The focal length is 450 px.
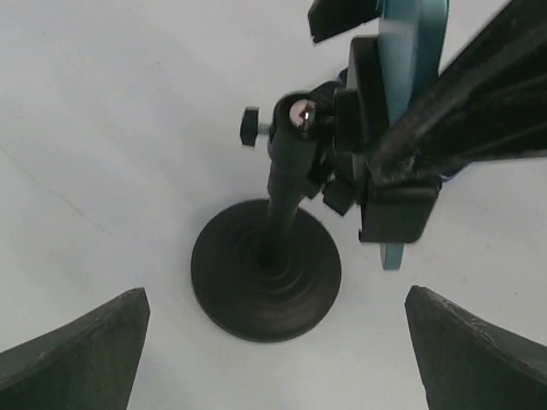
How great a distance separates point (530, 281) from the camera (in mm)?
358

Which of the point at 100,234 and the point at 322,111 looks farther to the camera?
the point at 100,234

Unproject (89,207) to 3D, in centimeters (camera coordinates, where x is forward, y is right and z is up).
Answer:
(34.9, -14.2, -0.2)

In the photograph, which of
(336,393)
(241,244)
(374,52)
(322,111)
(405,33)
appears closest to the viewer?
(405,33)

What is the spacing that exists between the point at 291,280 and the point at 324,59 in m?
0.242

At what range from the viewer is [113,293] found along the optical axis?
0.317 m

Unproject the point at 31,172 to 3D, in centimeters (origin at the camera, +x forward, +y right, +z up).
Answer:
(35.8, -19.1, 2.5)

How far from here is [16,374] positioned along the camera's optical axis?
0.078 meters

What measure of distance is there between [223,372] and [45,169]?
0.214 metres

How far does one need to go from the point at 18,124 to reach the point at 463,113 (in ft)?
1.213

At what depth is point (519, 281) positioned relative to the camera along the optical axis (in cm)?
35.7

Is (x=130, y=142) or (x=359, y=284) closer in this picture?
(x=359, y=284)

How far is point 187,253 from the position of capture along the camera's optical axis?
1.112 feet

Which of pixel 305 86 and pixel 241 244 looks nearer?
pixel 241 244

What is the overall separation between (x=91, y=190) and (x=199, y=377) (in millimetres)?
169

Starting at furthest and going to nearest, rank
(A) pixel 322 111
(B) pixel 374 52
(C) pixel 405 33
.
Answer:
1. (A) pixel 322 111
2. (B) pixel 374 52
3. (C) pixel 405 33

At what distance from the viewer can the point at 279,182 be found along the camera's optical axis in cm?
21.9

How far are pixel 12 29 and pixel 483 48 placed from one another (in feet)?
1.480

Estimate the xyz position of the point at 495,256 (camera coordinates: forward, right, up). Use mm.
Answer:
(366, 185, -43)

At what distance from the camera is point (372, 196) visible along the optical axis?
0.156 meters

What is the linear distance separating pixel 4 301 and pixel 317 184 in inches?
9.42

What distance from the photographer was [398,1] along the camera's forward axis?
13.1 centimetres

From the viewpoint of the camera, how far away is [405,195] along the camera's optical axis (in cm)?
15.5
